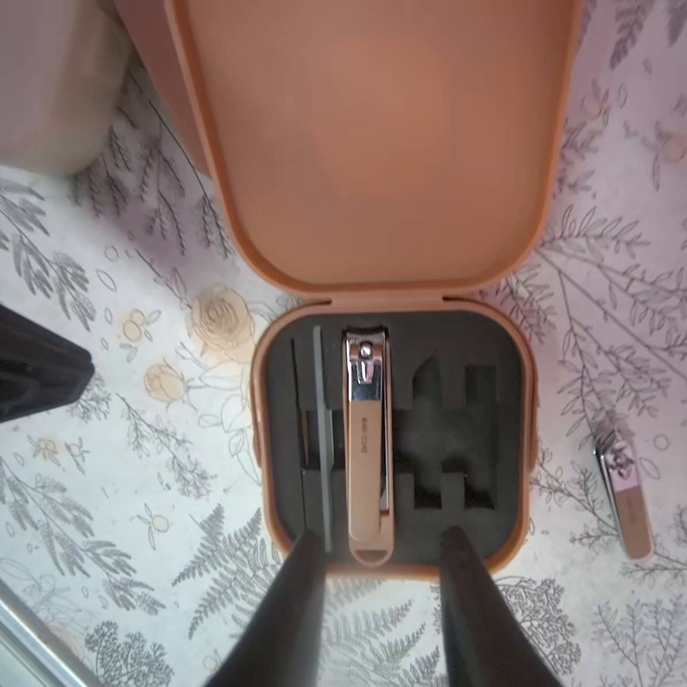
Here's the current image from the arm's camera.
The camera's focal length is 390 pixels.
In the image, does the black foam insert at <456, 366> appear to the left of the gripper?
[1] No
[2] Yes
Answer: [1] No
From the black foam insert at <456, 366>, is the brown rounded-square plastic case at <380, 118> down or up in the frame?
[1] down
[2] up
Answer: [2] up
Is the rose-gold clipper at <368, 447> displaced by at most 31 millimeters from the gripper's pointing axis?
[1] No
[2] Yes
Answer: [2] Yes
